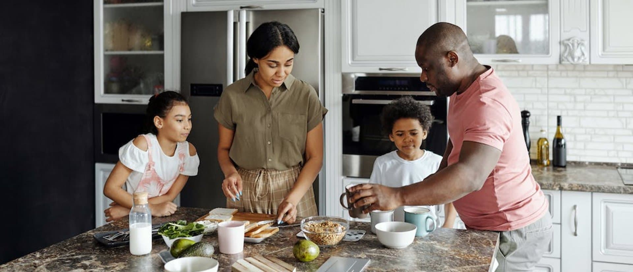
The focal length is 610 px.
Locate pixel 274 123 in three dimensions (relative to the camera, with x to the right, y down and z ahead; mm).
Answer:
(-188, -55, 2717)

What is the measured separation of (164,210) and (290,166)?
636 mm

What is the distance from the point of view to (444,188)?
1.75m

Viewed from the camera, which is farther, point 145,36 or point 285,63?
point 145,36

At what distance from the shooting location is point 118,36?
155 inches

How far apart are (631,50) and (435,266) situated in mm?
2083

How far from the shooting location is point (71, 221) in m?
4.02

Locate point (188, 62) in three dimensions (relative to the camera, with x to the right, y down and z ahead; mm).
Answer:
(-770, -438, 3666)

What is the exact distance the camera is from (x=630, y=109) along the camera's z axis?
351 cm

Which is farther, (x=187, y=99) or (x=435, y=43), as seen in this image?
(x=187, y=99)

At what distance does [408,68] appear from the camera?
10.9 ft

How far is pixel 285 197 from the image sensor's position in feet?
8.77

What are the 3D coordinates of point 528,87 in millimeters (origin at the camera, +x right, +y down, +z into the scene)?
(1263, -287, 3637)

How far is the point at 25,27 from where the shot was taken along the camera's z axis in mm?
3594

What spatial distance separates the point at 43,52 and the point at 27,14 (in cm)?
25

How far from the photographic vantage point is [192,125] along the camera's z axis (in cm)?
370

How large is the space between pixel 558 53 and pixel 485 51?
37 cm

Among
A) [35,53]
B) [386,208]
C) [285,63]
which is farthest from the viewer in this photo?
[35,53]

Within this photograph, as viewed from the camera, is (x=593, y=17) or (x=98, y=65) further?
(x=98, y=65)

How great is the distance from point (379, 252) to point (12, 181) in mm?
2631

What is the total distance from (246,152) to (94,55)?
1.78 meters

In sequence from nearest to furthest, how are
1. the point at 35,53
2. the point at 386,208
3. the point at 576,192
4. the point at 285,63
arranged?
the point at 386,208 < the point at 285,63 < the point at 576,192 < the point at 35,53

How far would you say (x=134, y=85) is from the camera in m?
3.92
